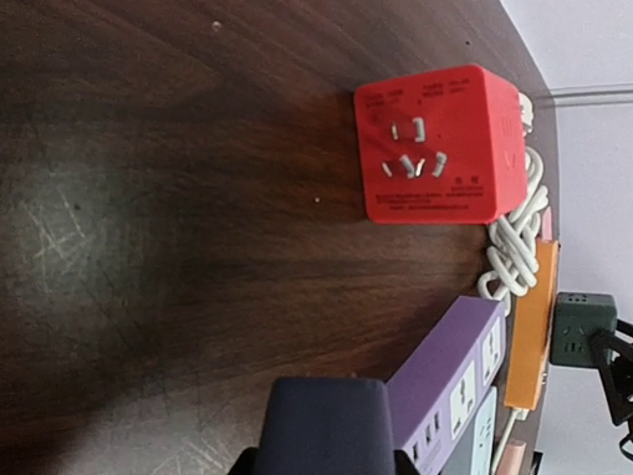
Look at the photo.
### Say the depth of the spot at pixel column 27, row 163. (in centimetres) Digits only.
8.0

### Tell me the distance from the viewpoint to the spot at pixel column 121, row 126. (in centimetres) Digits only.
9.9

### How far from the camera would you say the spot at pixel column 428, row 241 is in centimetres? Digits only.
23.3

